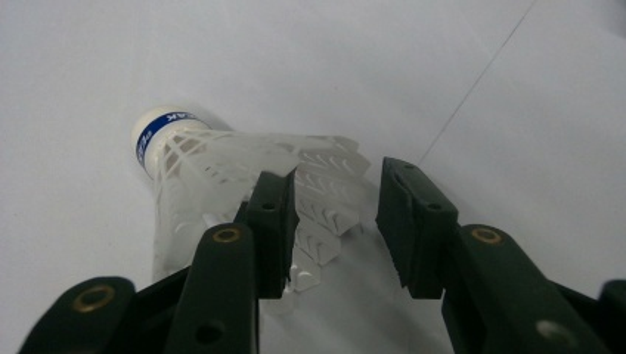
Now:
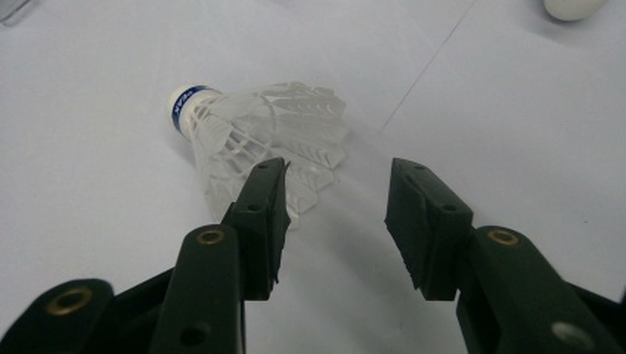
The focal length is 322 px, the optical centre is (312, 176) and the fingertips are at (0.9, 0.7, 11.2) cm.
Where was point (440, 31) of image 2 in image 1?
[497, 30]
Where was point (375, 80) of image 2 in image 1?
[411, 95]
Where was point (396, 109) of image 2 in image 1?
[437, 138]
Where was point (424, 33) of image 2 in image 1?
[476, 31]
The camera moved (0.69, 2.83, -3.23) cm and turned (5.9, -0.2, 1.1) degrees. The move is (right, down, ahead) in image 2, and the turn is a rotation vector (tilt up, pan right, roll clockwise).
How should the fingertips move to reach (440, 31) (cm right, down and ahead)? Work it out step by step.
Match in image 1: (497, 30)
Lens distortion: small
Corrected for the turn = (497, 30) rotated by (-5.9, 0.2, -1.1) degrees = (489, 65)
Disparity in x = 489 - 440 = 49 px
Pixels from centre = 489 - 312 = 177 px
Depth = (focal length × move right - pixels from centre × move ahead) / disparity = (322 × 0.69 - 177 × (-3.23)) / 49 = (222.18 - (-571.71)) / 49 = 793.89 / 49 = 16.2 cm
Right of the camera = (x - centre x) × depth / focal length = (440 - 312) × 16.2 / 322 = 6.4 cm
Down from the camera = (y - centre y) × depth / focal length = (31 - 176) × 16.2 / 322 = -7.3 cm
From the fingertips = (right, down, depth) - fingertips = (6.4, -7.3, 16.2) - (0.9, 0.7, 11.2) = (5.5, -8.0, 5.0) cm
Between the fingers? no
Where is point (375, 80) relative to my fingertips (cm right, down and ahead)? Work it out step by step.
Match in image 1: (411, 95)
Lens distortion: small
Corrected for the turn = (411, 95) rotated by (-5.9, 0.2, -1.1) degrees = (409, 128)
Disparity in y = 128 - 80 = 48 px
Pixels from centre = 128 - 176 = -48 px
Depth = (focal length × move down - pixels from centre × move ahead) / disparity = (322 × 2.83 - (-48) × (-3.23)) / 48 = (911.26 - 155.04) / 48 = 756.22 / 48 = 15.8 cm
Right of the camera = (x - centre x) × depth / focal length = (375 - 312) × 15.8 / 322 = 3.1 cm
Down from the camera = (y - centre y) × depth / focal length = (80 - 176) × 15.8 / 322 = -4.7 cm
From the fingertips = (right, down, depth) - fingertips = (3.1, -4.7, 15.8) - (0.9, 0.7, 11.2) = (2.2, -5.4, 4.6) cm
Between the fingers? no
